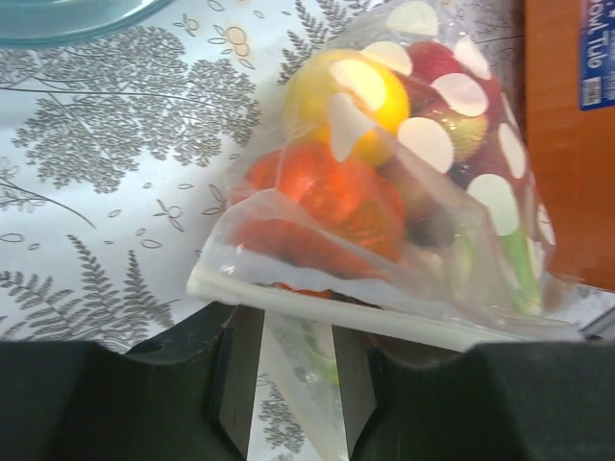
> Figure out whether point <178, 197> or point <392, 105> is nearer the camera.
point <392, 105>
> Tell which is farther away: point <514, 114> or point <474, 82>.
point <514, 114>
> what depth is point <238, 42> at
Give it in metres.
0.212 meters
